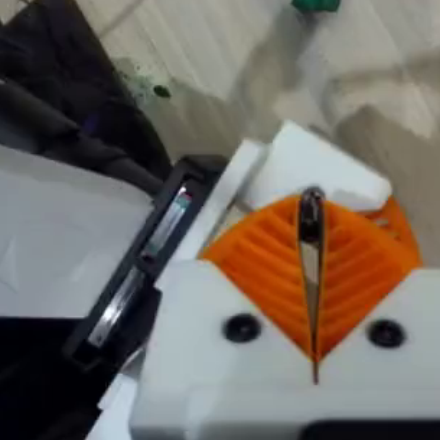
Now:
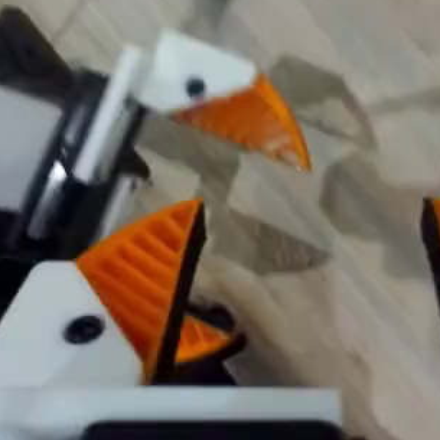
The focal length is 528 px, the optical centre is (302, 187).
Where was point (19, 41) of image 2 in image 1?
[63, 28]
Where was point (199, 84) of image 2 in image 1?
[320, 192]
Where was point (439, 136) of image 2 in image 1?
out of view
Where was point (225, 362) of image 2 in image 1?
hidden
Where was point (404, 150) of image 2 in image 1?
out of view
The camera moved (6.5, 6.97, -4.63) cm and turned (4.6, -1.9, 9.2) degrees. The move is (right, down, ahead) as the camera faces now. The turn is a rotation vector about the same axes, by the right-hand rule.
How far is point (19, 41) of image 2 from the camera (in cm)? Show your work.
Match in image 1: (63, 28)
Lens distortion: small
With the camera's turn undone = (63, 28) rotated by (-4.6, 1.9, -9.2) degrees = (70, 112)
Parallax in y = 112 - 41 = 71 px
Pixels from centre = 112 - 187 = -75 px
Depth = (focal length * move down - pixels from centre * move ahead) / parallax = (528 * 6.97 - (-75) * (-4.63)) / 71 = (3680.16 - 347.25) / 71 = 3332.91 / 71 = 46.9 cm
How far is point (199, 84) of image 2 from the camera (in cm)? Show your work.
Match in image 1: (320, 192)
Lens distortion: small
With the camera's turn undone = (320, 192) rotated by (-4.6, 1.9, -9.2) degrees = (342, 230)
Parallax in y = 230 - 84 = 146 px
Pixels from centre = 230 - 187 = 43 px
Depth = (focal length * move down - pixels from centre * move ahead) / parallax = (528 * 6.97 - 43 * (-4.63)) / 146 = (3680.16 - (-199.09)) / 146 = 3879.25 / 146 = 26.6 cm
